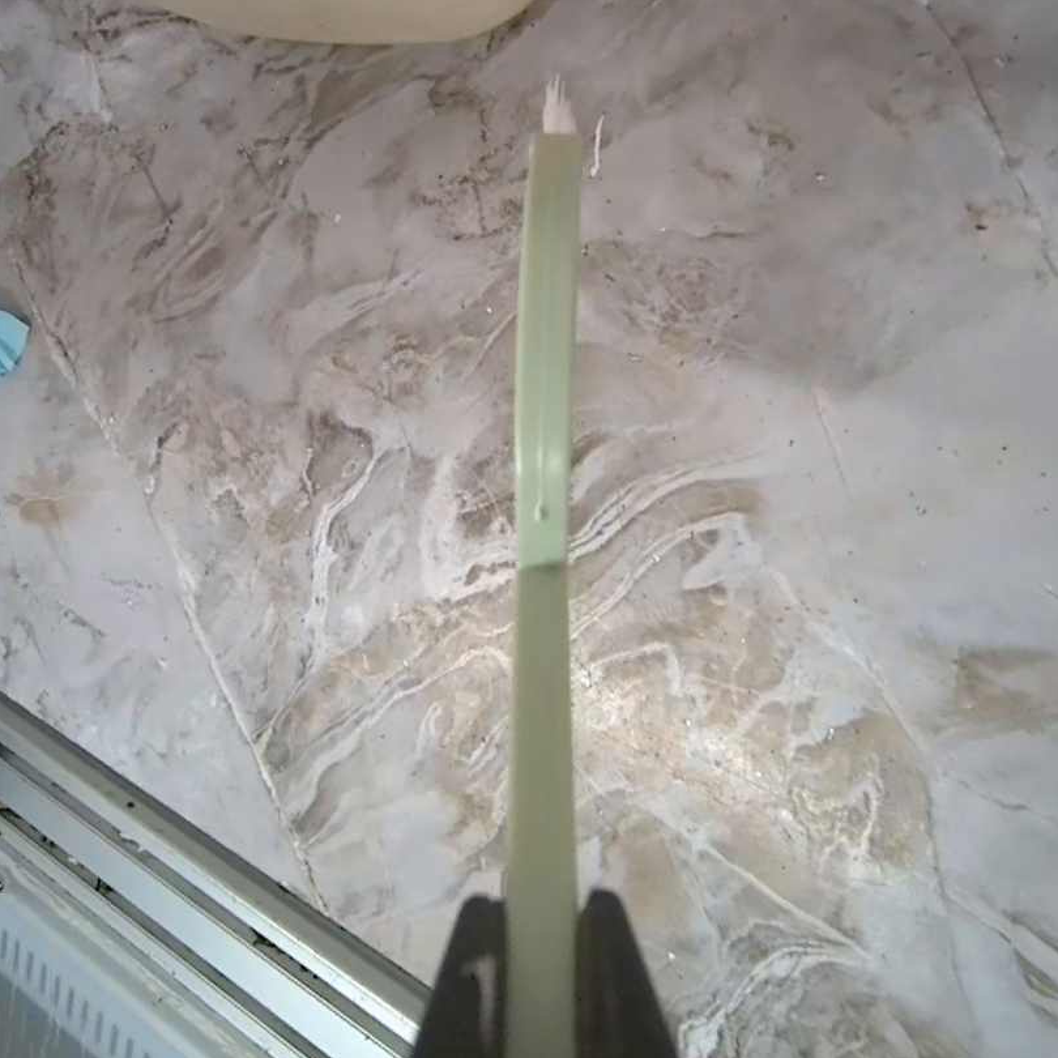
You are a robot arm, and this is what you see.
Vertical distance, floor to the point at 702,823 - 0 cm
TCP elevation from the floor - 20 cm
